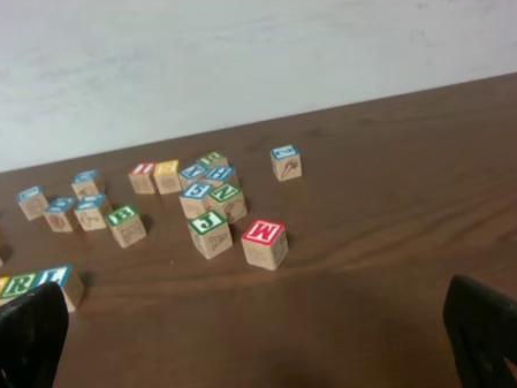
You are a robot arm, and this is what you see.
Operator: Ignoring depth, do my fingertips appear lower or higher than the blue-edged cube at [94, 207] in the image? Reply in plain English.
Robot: The fingertips are lower in the image.
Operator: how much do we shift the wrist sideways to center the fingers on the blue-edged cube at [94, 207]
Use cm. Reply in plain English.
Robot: The lateral move that lines the hand up with the blue-edged cube at [94, 207] is 17.7 cm to the left.
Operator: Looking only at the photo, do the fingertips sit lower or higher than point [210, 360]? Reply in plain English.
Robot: The fingertips are higher in the photo.
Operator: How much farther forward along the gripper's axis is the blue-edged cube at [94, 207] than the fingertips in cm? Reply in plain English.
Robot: Ignoring sideways offset, the blue-edged cube at [94, 207] is ahead of the fingertips along the gripper's pointing direction by 29.9 cm.
